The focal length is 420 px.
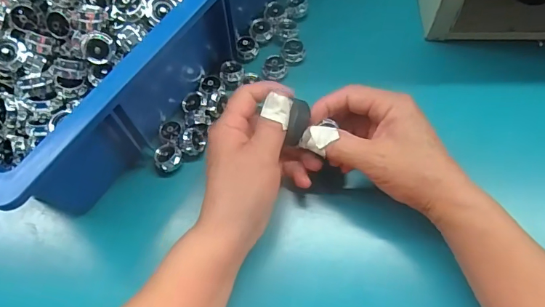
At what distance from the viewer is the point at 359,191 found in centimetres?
37.1

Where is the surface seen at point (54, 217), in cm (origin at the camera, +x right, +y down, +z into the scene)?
(-19.0, 5.6, 36.5)

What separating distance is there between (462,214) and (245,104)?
17.7 cm

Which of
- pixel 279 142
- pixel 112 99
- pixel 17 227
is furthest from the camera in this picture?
pixel 17 227

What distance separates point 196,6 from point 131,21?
0.054 meters

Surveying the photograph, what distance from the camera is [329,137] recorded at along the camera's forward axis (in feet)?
1.019

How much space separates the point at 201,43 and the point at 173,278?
0.231 meters

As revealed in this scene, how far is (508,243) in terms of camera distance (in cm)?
27.7

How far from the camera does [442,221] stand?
29.8cm

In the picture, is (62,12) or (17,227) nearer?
(62,12)

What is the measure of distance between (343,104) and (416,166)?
7.3cm

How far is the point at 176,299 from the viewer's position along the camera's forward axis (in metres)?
0.278

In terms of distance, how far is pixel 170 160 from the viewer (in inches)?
14.50

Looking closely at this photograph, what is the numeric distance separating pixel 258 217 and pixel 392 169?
10.1cm

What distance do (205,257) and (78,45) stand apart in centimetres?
19.2

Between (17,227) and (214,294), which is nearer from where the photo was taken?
(214,294)

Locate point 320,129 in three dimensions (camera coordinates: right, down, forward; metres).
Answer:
(0.036, -0.018, 0.315)

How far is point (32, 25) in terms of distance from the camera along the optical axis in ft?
1.097

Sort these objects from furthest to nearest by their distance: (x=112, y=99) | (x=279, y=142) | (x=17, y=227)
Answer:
1. (x=17, y=227)
2. (x=279, y=142)
3. (x=112, y=99)

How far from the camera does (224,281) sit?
0.297 metres

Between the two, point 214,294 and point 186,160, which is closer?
point 214,294

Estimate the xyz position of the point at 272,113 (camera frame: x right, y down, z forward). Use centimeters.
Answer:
(0.0, -3.0, 31.8)

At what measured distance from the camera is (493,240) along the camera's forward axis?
0.281 metres
